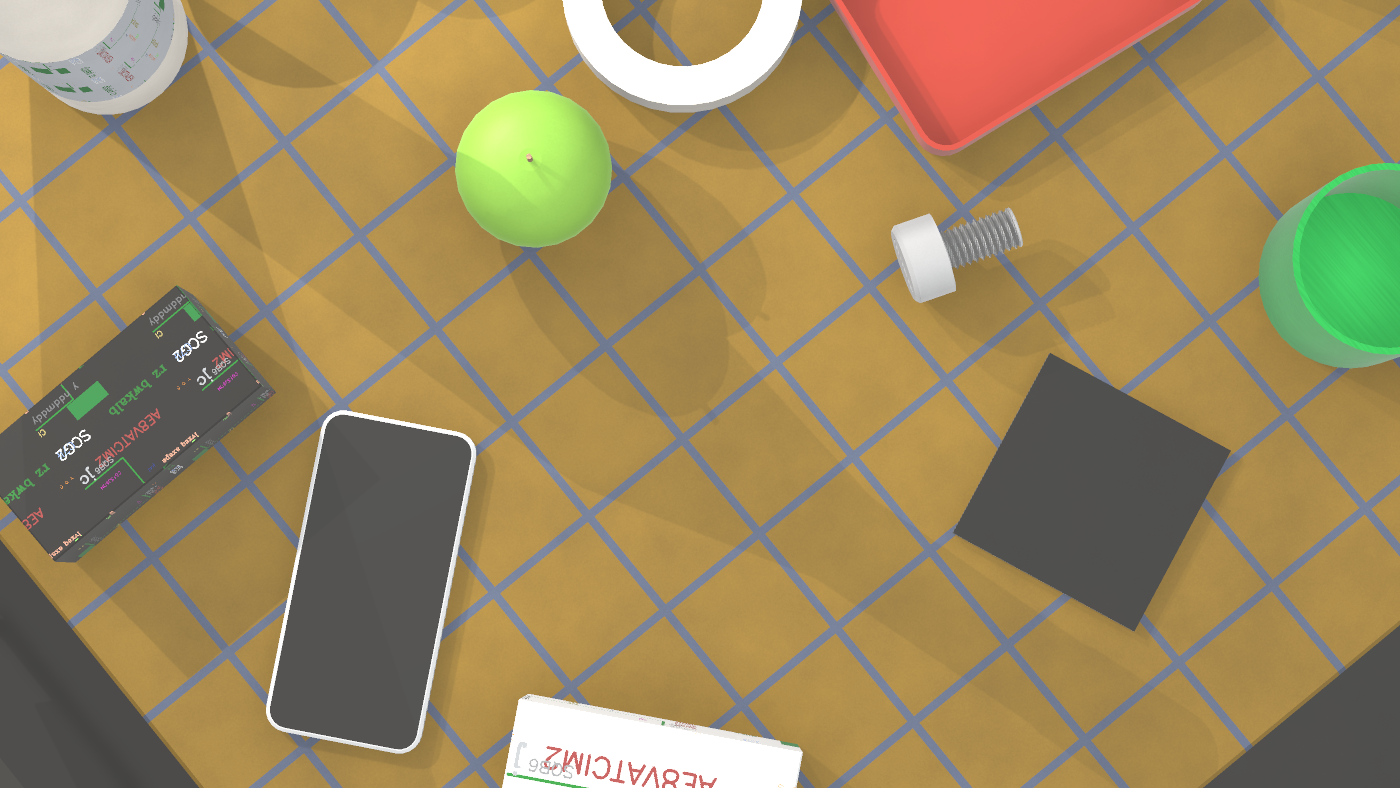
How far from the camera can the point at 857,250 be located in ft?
5.021

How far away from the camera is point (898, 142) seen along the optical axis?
1.533 metres

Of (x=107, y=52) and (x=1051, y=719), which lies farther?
(x=1051, y=719)

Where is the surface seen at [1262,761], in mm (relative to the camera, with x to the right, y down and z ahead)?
(375, 245, 2174)

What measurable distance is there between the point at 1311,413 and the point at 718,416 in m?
0.277

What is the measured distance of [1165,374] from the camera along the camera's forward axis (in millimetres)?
1527

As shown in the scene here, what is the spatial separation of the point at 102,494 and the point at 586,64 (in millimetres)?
302

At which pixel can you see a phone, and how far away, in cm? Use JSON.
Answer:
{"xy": [371, 582], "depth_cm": 151.2}

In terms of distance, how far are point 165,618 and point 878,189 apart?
1.276 ft

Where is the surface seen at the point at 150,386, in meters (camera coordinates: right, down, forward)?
(-0.249, -0.003, 1.475)

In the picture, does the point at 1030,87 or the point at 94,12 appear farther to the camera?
the point at 1030,87

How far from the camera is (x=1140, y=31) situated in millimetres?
1518

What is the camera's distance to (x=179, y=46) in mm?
1518

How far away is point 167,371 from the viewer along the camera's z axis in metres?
1.476

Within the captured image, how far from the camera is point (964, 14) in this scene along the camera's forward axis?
5.033 ft

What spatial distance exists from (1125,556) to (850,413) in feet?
0.473

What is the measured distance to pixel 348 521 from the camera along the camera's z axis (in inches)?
59.61

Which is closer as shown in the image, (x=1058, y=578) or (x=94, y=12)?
(x=94, y=12)

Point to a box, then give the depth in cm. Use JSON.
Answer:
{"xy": [125, 425], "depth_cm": 147.4}
